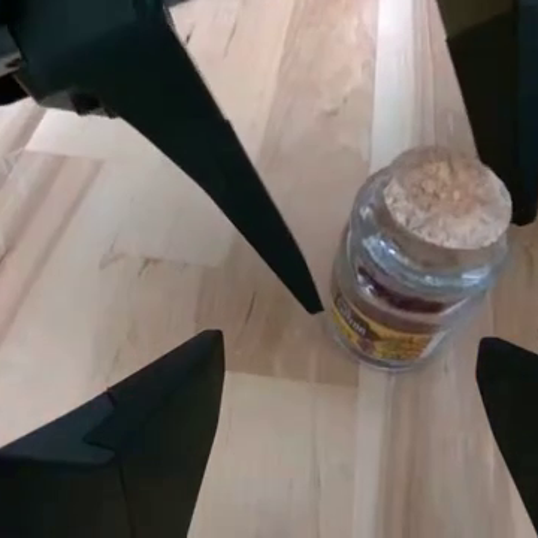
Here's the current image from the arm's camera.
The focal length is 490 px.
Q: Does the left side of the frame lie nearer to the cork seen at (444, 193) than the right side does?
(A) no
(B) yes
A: (A) no
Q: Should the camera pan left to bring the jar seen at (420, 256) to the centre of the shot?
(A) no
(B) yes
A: (A) no
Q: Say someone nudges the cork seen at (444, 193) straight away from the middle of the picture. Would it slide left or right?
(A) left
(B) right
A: (B) right
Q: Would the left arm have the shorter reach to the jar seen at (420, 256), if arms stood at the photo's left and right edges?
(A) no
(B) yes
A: (A) no
